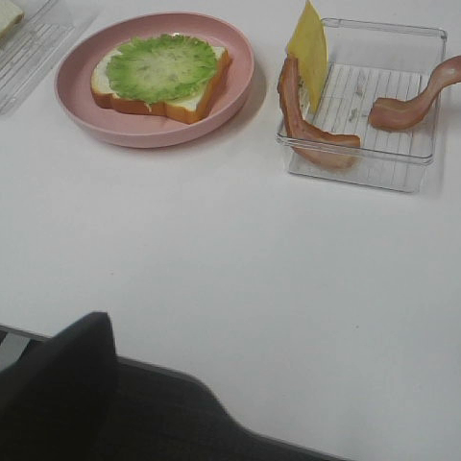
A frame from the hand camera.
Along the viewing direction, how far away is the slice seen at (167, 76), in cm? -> 47.8cm
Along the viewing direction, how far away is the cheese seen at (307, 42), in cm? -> 45.2cm
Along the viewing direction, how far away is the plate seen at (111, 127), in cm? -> 47.7cm
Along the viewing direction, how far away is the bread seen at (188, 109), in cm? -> 46.2cm
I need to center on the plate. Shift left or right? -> Left
